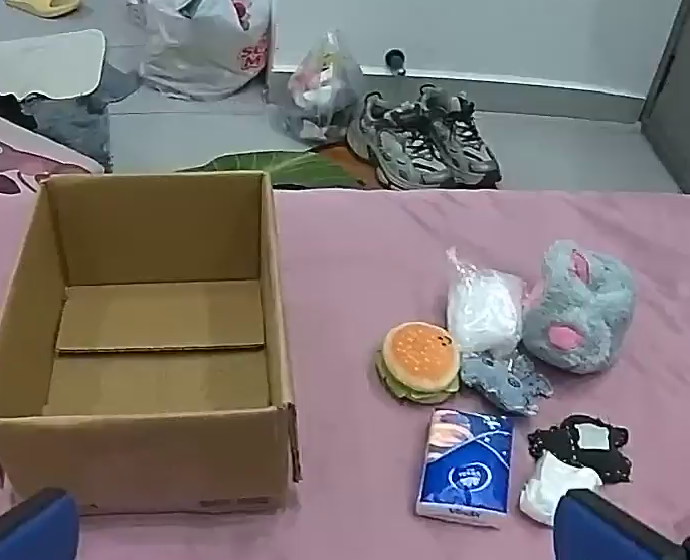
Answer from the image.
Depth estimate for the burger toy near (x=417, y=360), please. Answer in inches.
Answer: ~18.7 inches
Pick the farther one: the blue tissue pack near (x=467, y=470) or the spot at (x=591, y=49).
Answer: The spot at (x=591, y=49)
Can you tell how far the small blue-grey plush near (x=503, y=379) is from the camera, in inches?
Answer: ~18.9 inches
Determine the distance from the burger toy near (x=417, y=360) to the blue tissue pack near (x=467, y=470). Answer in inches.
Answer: ~3.3 inches
